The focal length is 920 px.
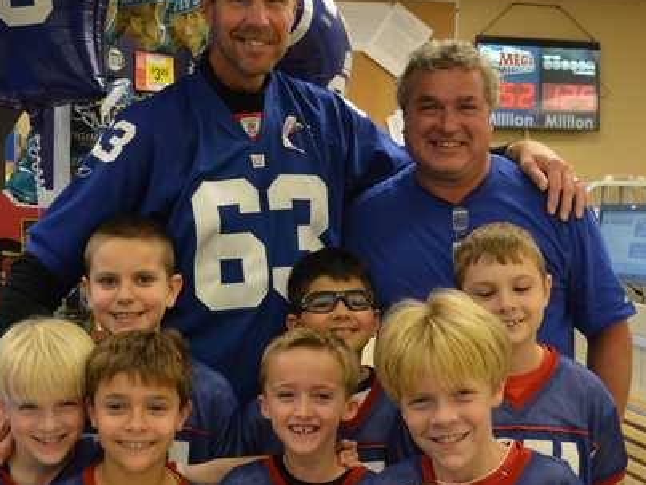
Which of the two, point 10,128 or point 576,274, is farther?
point 10,128

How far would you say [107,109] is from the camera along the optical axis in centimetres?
247

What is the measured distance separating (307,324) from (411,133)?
1.46 ft

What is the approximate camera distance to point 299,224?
183 cm

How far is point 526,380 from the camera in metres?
1.54

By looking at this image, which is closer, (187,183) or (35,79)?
(187,183)

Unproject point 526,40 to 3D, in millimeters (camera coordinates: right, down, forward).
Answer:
(1282, -1265, 5898)

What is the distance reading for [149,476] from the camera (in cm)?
143

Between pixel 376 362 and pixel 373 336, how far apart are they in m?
0.34

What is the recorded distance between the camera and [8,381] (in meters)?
1.48

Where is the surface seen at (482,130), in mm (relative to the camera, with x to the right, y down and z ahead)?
(304, -214, 1785)

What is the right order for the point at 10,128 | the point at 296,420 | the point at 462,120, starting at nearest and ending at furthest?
the point at 296,420 < the point at 462,120 < the point at 10,128

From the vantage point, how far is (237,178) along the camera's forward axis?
1.81 meters

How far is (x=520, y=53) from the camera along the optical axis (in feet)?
19.3

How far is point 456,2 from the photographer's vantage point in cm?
584

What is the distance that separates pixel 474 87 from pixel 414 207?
0.26 metres

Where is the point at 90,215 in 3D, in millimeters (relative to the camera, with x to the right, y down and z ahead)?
(-453, -53, 1791)

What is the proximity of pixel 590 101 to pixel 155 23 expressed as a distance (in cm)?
407

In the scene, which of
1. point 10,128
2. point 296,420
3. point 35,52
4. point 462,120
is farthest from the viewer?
point 10,128

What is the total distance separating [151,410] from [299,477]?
26cm

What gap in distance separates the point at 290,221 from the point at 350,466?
540mm

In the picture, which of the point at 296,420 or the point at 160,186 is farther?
the point at 160,186

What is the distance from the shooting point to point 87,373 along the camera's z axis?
1474 millimetres
